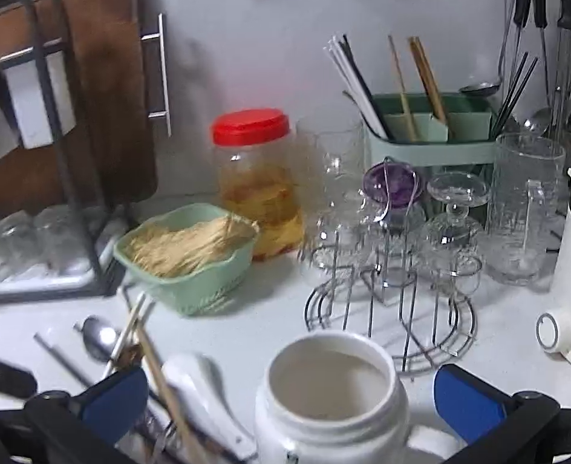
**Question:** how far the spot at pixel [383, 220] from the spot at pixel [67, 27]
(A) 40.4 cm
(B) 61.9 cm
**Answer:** (A) 40.4 cm

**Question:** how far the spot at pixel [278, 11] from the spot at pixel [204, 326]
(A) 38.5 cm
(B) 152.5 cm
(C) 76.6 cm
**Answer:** (A) 38.5 cm

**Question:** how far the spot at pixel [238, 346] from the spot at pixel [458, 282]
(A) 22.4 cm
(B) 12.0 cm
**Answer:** (A) 22.4 cm

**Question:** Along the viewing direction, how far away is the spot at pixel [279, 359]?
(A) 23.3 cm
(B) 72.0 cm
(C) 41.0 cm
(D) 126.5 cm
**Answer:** (A) 23.3 cm

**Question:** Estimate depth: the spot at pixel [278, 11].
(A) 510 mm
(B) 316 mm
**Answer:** (A) 510 mm

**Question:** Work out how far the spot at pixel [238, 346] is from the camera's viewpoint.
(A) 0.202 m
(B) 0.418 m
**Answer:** (B) 0.418 m

